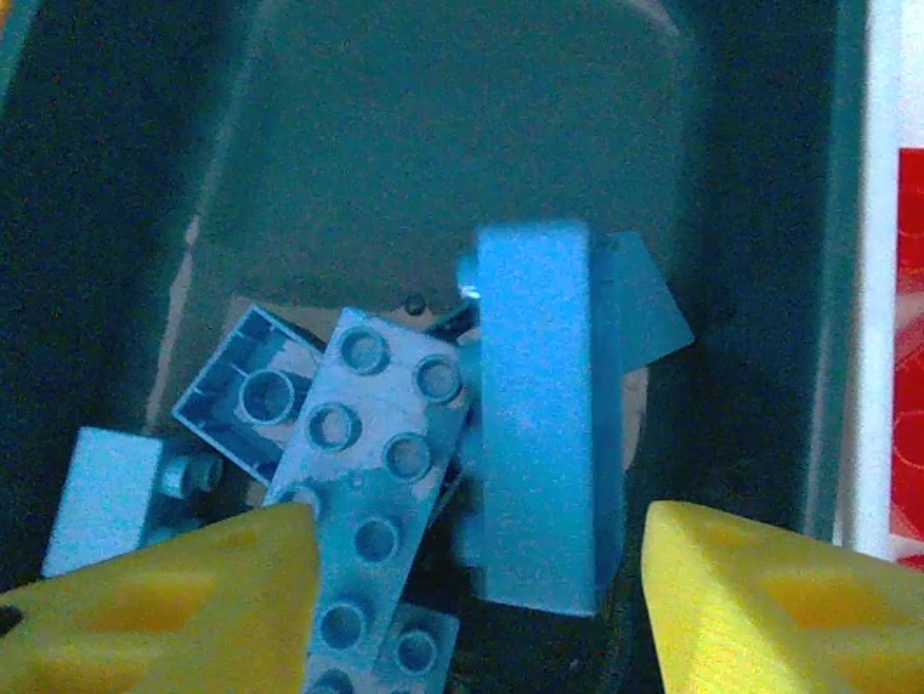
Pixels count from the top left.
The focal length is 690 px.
Q1. side-to-side offset of the teal bin at (136, 67) from fingertips
[1] right: 3.3 inches
[2] left: 3.3 inches
A1. [2] left: 3.3 inches

Q2. Robot, how far forward along the gripper's pointing direction is the teal bin at (136, 67) from your fingertips?
[1] 14.1 inches
[2] 4.1 inches
[3] 7.6 inches
[4] 2.2 inches
A2. [2] 4.1 inches

Q3. For a straight-on approach to the long blue lego at (537, 415), what lateral and vertical repositioning does the gripper need first? Report lengths in inches.
A3. Right: 0.4 inches, up: 0.1 inches

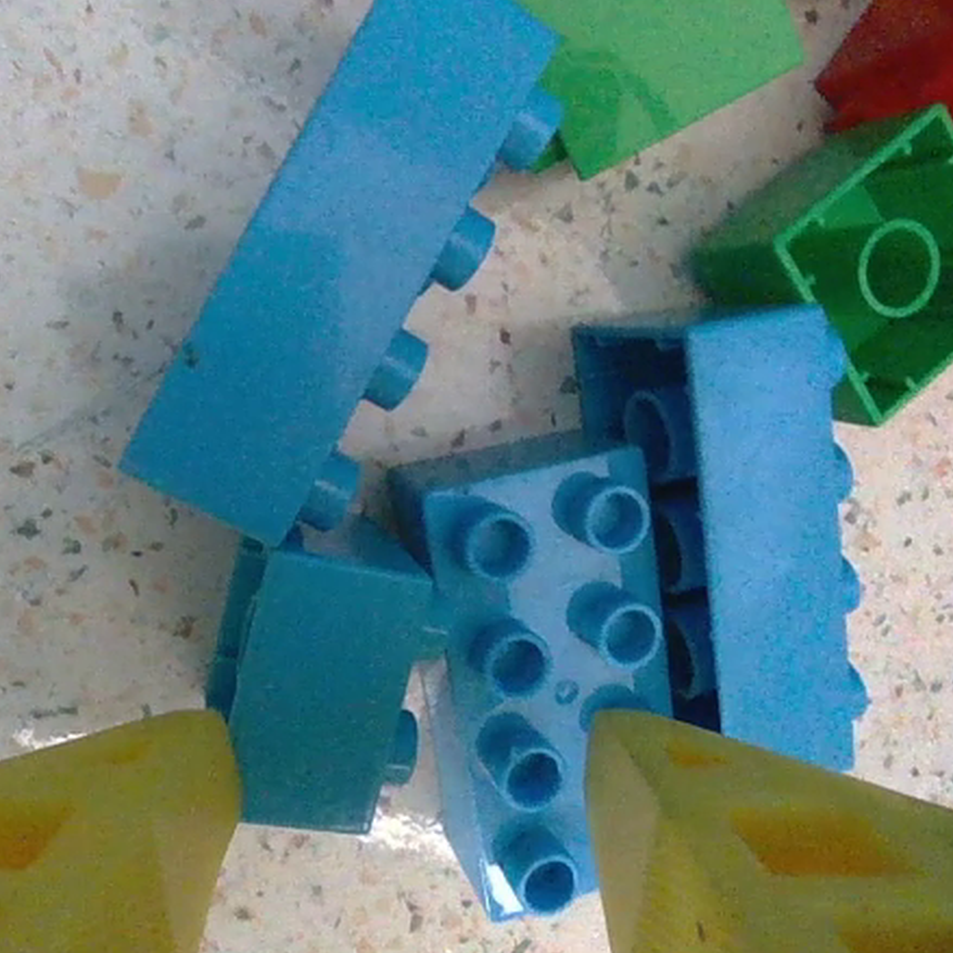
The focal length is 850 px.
Q4. side-to-side offset of the long blue brick at (337, 281) from fingertips
Report lengths in inches.
A4. Left: 0.3 inches

Q5. Robot, how far forward along the gripper's pointing direction is the upside-down blue brick at (739, 530) from your fingertips?
[1] 0.8 inches
[2] 1.3 inches
A5. [1] 0.8 inches

Q6. For a straight-on approach to the small blue brick at (326, 682), what lateral and vertical repositioning does the gripper need first? Report lengths in inches.
A6. Left: 0.3 inches, up: 0.3 inches

